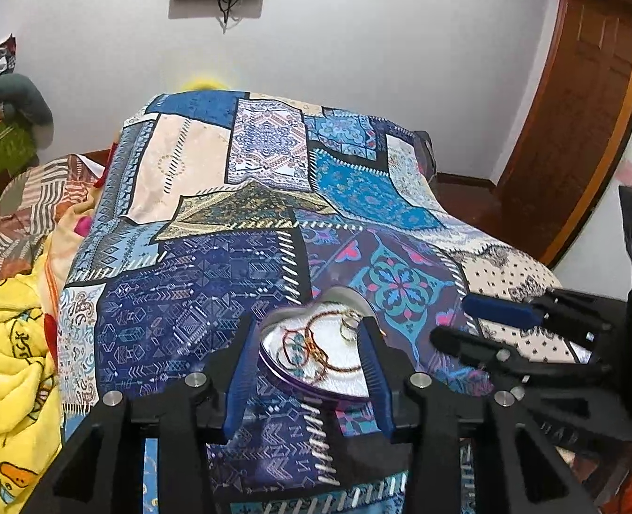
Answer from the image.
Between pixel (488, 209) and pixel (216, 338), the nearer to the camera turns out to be pixel (216, 338).
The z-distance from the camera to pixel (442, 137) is 1.6 metres.
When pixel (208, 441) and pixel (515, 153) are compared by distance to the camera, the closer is pixel (208, 441).
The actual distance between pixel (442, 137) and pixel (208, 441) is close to 2.0 metres.
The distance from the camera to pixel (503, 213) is 1.9 metres.
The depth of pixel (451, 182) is 1.9 metres.
